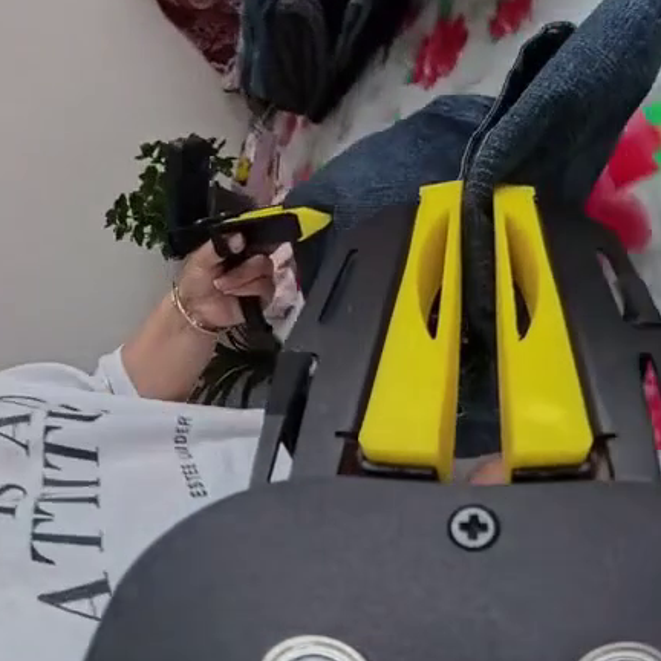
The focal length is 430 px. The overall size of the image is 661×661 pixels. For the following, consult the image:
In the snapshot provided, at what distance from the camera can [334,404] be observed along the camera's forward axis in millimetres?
76

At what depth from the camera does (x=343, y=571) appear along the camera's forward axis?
0.176 feet

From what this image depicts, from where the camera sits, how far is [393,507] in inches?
2.24

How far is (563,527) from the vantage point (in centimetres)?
4.8

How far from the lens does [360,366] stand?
0.079m

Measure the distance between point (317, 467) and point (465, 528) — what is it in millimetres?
25

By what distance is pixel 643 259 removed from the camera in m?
0.306

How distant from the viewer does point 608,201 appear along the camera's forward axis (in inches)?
13.18

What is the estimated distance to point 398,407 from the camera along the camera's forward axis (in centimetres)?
7.3

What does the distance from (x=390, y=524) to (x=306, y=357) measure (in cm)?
3.7

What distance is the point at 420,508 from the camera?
0.183 ft

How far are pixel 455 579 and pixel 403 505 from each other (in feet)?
0.038

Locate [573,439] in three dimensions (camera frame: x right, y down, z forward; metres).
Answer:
(0.036, 0.020, 0.062)

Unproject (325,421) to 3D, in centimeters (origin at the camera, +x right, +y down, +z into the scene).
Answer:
(-0.1, 1.5, 7.5)

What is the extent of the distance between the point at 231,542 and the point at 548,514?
42 millimetres

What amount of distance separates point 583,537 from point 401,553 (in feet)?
0.074

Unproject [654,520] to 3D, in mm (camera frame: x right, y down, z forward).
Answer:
(38, 28, 44)
